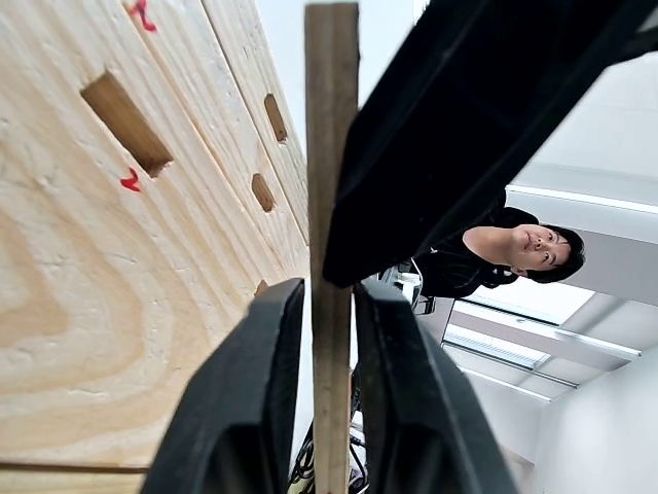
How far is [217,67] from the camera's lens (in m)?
0.143

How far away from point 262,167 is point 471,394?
16.8cm

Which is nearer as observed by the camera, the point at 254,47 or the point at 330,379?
the point at 330,379

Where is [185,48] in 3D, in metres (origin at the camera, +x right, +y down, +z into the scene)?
(-0.058, -0.087, 0.126)

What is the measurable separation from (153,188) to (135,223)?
0.63 inches

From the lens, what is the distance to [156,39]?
0.375ft

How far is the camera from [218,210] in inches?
6.33

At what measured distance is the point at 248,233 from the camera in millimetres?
188

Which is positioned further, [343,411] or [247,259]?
[247,259]

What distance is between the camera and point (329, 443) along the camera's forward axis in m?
0.115

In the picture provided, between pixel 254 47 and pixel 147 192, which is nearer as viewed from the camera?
pixel 147 192

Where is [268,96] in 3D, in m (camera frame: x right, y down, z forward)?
(-0.035, -0.099, 0.183)

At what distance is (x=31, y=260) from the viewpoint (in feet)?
0.311

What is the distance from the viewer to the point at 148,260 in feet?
0.420

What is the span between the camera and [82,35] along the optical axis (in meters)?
0.095

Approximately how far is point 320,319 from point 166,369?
0.321 feet

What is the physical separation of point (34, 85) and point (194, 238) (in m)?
0.076
